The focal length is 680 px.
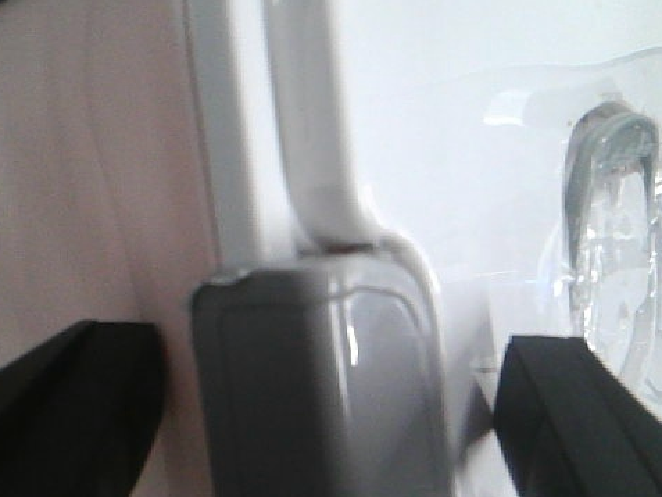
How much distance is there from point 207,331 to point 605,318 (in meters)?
0.147

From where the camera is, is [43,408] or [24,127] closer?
[43,408]

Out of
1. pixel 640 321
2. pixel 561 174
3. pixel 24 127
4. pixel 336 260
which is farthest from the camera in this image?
pixel 640 321

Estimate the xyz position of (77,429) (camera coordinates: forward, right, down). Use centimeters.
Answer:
(8.4, -3.1, 2.2)

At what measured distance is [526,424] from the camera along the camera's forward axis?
0.094m

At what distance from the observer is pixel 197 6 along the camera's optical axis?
0.274 feet

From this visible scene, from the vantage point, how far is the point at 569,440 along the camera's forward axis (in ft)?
0.272

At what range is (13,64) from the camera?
11.1cm

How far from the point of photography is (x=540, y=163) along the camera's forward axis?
0.501 feet

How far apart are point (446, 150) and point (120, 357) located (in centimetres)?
6.1

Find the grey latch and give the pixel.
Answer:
(324,443)

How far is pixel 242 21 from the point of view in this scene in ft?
0.273

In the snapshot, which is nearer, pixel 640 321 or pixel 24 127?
pixel 24 127

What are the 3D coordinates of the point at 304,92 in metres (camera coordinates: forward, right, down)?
(0.086, -0.003, -0.020)

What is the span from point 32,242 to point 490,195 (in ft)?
0.271

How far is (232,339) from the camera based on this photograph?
79mm

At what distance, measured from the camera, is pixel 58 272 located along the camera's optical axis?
11.5cm

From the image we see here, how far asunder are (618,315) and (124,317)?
153mm
